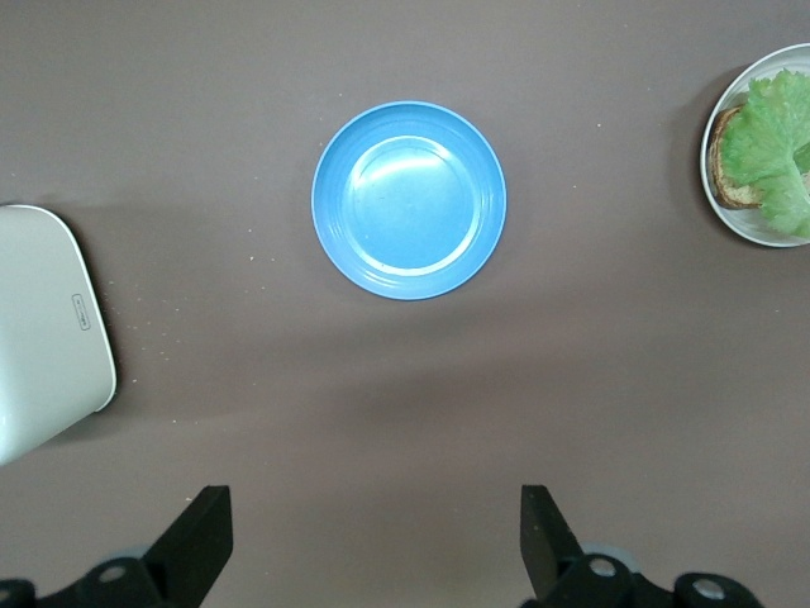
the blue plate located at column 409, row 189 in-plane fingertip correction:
0.4 in to the right, 6.1 in up
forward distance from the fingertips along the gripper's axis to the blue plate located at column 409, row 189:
14.3 in
